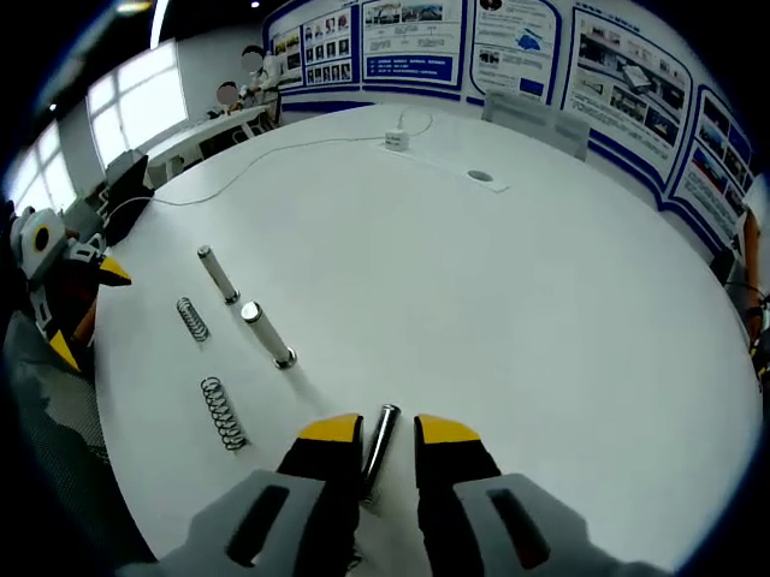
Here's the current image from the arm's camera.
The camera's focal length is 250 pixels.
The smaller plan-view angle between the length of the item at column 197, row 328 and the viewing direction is 53 degrees.
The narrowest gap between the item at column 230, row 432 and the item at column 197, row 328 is 3.8 centimeters.
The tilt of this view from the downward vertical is 41 degrees.
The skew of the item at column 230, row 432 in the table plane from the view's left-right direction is 49 degrees.
